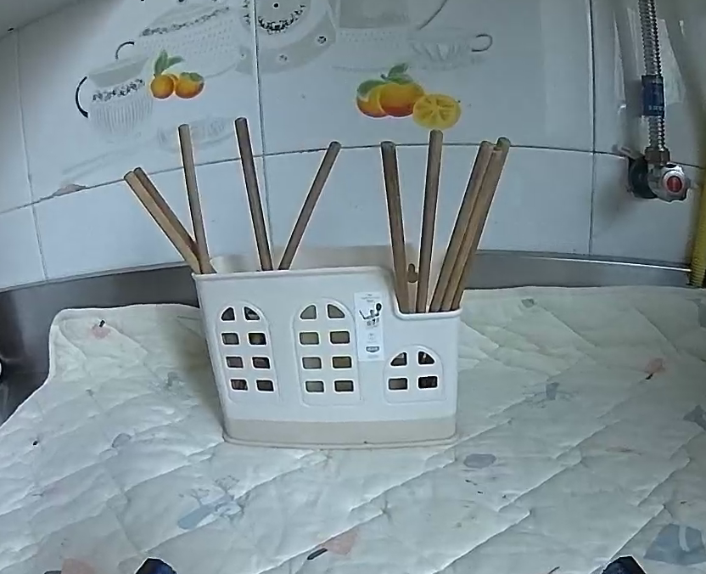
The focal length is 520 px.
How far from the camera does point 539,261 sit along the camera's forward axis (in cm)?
49.6

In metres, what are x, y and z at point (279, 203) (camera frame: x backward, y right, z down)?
(-0.550, -0.077, -0.091)

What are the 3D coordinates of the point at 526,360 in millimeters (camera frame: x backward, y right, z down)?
(-499, 173, 69)

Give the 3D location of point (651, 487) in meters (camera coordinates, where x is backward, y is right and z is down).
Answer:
(-0.305, 0.212, 0.131)

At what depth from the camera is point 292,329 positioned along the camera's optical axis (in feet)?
1.221

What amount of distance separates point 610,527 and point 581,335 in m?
0.246

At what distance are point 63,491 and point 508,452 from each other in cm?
35.8

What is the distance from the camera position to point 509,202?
0.508 metres

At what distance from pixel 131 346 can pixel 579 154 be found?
53.0cm

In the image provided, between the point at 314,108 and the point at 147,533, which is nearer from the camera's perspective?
the point at 147,533

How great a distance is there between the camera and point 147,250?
590 mm

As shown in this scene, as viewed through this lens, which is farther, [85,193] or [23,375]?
[23,375]

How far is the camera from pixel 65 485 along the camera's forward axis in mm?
361

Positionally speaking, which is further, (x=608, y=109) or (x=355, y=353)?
(x=608, y=109)

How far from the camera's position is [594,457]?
349 millimetres

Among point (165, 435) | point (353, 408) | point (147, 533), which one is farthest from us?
point (165, 435)

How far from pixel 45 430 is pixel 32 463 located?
6.0 centimetres

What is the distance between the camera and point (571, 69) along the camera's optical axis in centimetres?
45.8

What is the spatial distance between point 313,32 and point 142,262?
1.064 ft

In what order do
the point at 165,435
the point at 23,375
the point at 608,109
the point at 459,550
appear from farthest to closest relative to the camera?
the point at 23,375 → the point at 608,109 → the point at 165,435 → the point at 459,550

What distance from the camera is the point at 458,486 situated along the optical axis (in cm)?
33.3

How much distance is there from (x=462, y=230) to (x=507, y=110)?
0.234 meters

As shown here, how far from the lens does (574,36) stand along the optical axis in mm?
448
